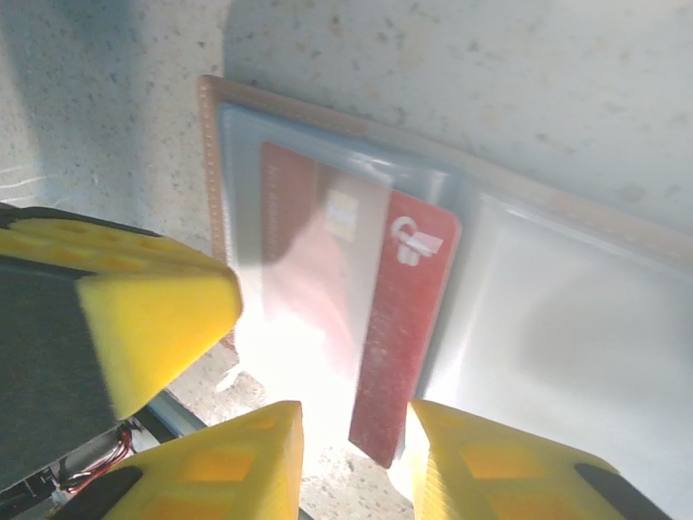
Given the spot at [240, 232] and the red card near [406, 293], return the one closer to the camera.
The red card near [406, 293] sits closer.
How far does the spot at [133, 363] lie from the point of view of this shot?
Its depth is about 9.6 cm.
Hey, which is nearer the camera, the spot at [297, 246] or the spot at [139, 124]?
The spot at [297, 246] is in front.
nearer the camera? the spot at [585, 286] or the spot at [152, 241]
The nearer one is the spot at [585, 286].
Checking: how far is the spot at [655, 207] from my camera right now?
Approximately 6.8 cm.
